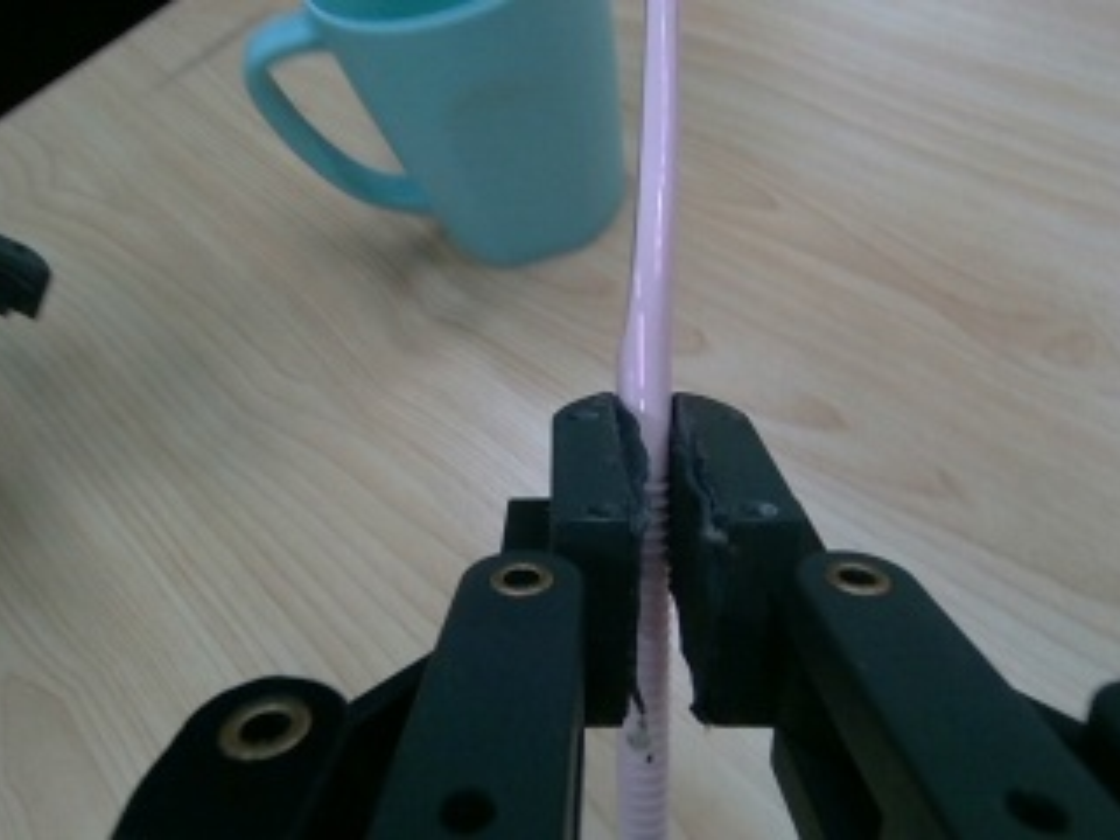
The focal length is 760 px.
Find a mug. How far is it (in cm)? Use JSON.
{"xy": [477, 75], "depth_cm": 20.8}
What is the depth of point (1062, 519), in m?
0.19
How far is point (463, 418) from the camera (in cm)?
25.0
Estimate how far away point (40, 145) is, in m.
0.40
